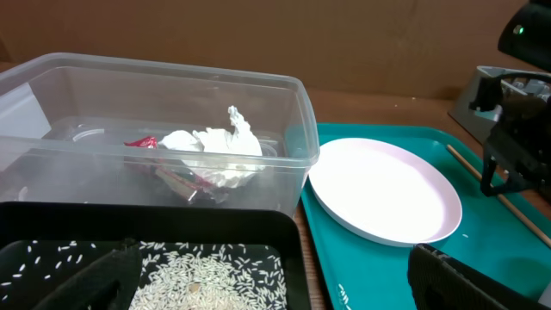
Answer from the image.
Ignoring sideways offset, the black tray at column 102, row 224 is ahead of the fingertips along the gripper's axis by 12.5 centimetres.
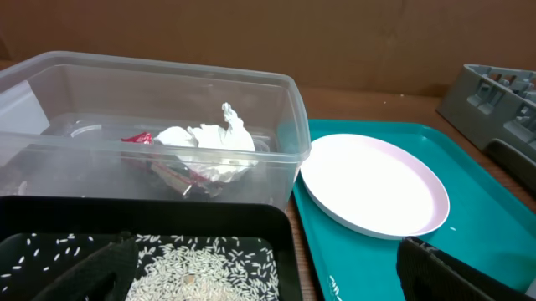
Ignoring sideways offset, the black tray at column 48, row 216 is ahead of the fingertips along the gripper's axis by 12.1 centimetres.
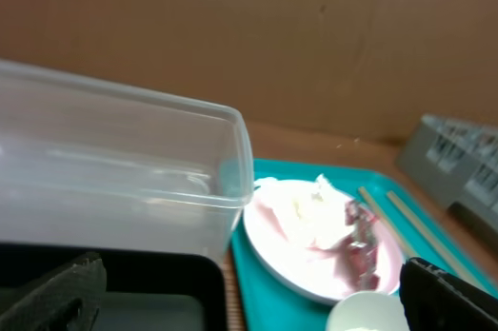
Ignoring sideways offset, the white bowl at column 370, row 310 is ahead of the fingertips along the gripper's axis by 10.8 centimetres.
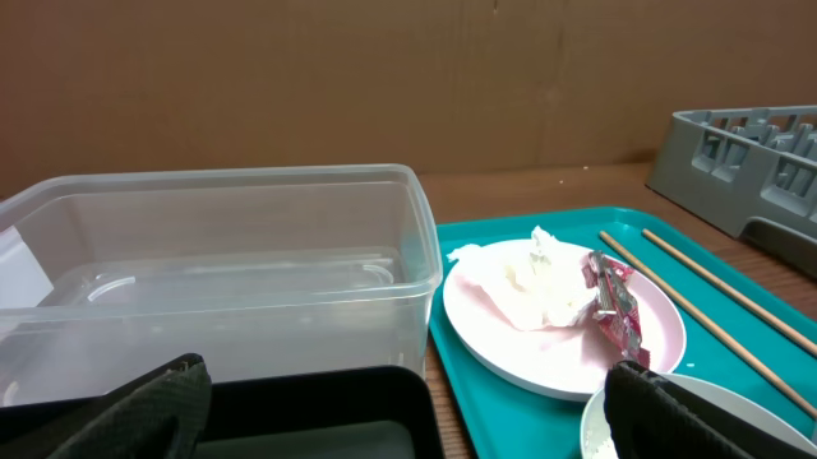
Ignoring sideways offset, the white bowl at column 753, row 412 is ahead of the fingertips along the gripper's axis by 8.7 centimetres.
